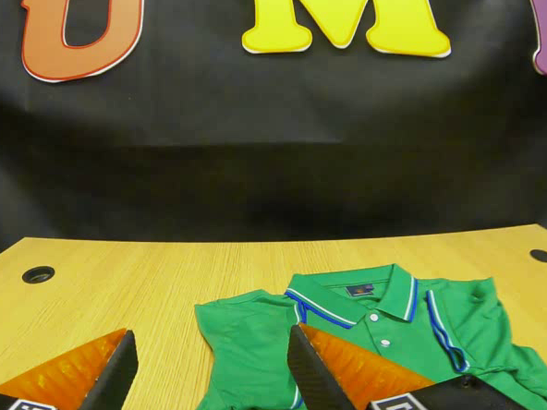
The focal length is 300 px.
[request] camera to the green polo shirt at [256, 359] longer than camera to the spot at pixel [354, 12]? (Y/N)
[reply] N
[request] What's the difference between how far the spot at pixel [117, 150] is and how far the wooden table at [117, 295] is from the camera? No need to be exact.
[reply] 0.16 meters, approximately.
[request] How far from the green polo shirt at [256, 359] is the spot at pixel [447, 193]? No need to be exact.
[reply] I get 0.53 meters.
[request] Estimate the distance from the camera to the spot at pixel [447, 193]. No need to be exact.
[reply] It's roughly 0.55 meters from the lens.
